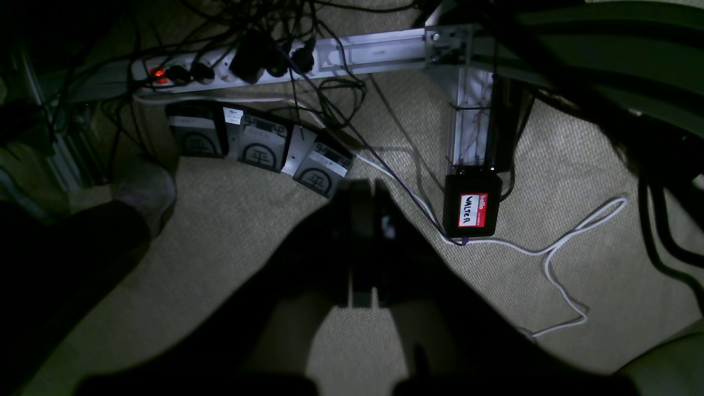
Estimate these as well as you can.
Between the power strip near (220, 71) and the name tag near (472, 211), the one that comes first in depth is the power strip.
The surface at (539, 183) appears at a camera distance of 0.64 m.
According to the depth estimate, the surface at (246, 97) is 0.54 m from the camera.
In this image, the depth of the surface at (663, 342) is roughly 0.84 m.
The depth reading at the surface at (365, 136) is 0.58 m.
